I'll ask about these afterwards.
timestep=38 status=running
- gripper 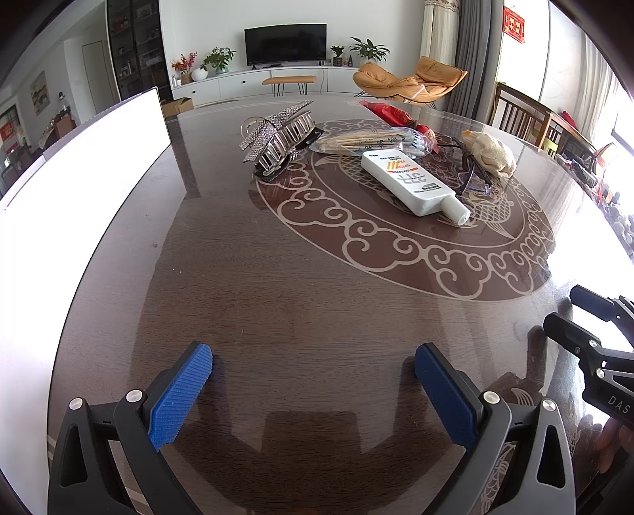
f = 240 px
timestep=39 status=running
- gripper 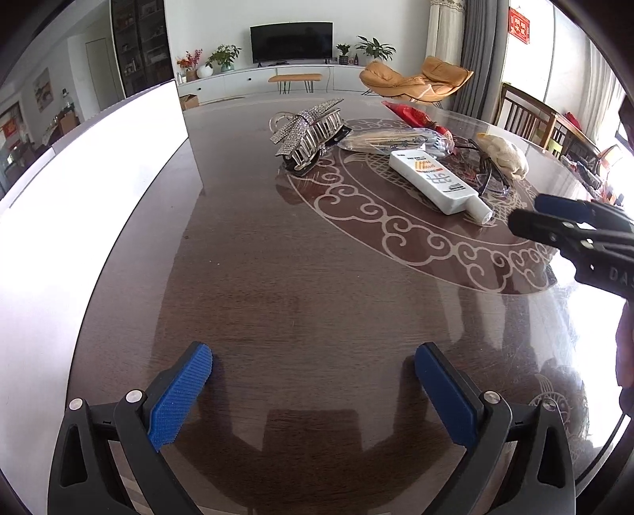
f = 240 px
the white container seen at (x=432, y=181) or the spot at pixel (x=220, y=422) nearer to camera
spot at pixel (x=220, y=422)
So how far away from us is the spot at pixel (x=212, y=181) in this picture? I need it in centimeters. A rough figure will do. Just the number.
21
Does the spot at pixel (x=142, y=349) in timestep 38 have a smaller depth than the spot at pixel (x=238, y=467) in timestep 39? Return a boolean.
False
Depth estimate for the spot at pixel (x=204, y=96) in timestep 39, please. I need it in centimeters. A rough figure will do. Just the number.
207
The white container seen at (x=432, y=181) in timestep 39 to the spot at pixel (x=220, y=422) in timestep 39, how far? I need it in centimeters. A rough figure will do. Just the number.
21
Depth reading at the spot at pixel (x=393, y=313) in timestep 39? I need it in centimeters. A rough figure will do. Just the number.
12
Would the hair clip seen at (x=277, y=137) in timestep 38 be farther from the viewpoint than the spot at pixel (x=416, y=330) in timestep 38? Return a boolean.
True
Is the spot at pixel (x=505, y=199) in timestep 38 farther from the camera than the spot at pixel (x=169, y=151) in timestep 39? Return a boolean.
False
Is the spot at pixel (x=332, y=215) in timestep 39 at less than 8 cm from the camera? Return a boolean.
False
